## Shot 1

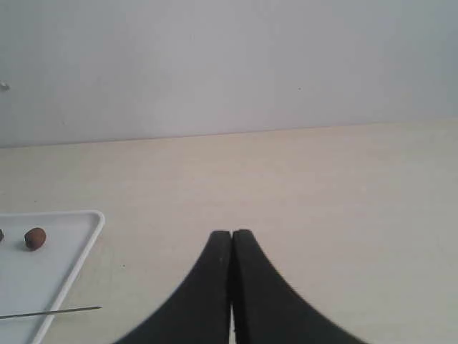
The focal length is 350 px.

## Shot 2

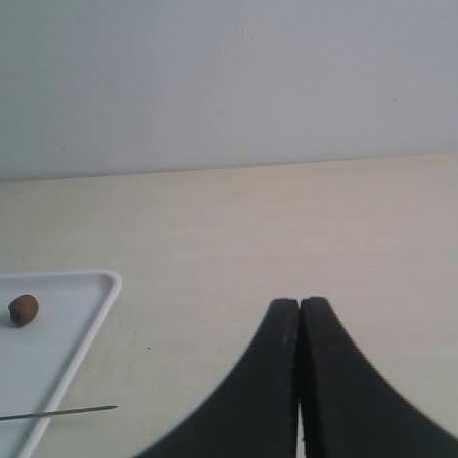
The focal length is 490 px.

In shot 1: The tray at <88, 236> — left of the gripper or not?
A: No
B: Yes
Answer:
B: Yes
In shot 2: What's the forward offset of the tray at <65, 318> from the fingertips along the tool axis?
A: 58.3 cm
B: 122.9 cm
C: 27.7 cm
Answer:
C: 27.7 cm
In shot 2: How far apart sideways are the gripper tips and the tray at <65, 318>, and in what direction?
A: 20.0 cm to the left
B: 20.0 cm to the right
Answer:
A: 20.0 cm to the left
